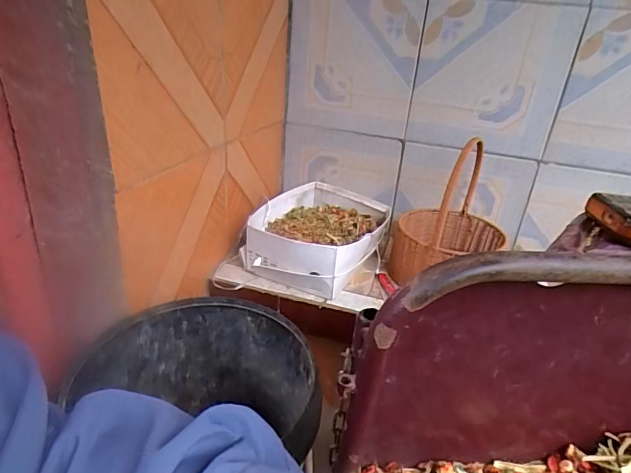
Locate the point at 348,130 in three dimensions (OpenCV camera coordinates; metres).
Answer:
(0.076, -0.244, 0.983)

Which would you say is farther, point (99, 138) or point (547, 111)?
point (547, 111)

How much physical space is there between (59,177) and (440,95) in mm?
732

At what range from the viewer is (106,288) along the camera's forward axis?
2.022ft

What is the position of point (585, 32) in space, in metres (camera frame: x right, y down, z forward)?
(0.489, -0.369, 0.776)

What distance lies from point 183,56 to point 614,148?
2.761 feet

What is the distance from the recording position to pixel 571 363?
32.6 centimetres

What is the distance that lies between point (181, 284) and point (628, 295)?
2.176 feet

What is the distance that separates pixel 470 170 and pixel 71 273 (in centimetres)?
78.0

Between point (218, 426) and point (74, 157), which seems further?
point (74, 157)

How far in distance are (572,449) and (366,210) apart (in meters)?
0.678

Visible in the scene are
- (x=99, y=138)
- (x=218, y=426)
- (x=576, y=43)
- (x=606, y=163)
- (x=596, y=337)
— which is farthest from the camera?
(x=606, y=163)

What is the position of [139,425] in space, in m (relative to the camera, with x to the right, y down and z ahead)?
(-0.118, 0.127, 0.286)

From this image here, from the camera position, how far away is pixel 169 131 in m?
0.630

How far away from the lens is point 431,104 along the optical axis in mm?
923

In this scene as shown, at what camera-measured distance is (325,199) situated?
1.019 m

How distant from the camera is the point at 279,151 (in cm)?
101.4

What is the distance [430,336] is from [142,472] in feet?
0.651

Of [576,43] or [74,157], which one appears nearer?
[74,157]

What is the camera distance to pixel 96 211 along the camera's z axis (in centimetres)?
57.1

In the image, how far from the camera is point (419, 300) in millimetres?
259

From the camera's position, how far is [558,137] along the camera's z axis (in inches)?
34.81

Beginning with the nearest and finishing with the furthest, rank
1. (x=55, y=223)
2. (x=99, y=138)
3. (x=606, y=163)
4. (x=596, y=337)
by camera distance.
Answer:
(x=596, y=337)
(x=99, y=138)
(x=55, y=223)
(x=606, y=163)
